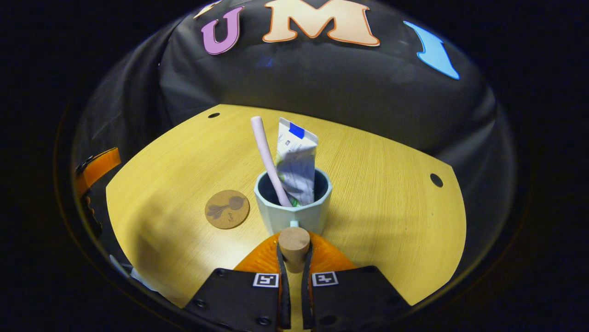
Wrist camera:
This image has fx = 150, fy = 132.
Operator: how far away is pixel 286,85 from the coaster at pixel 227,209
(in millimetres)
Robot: about 453mm
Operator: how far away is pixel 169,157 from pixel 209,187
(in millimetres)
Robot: about 249mm
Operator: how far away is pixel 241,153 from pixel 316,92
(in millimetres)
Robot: about 314mm
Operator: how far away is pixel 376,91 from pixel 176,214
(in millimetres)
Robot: about 606mm
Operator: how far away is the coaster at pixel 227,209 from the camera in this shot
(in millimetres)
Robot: about 226mm
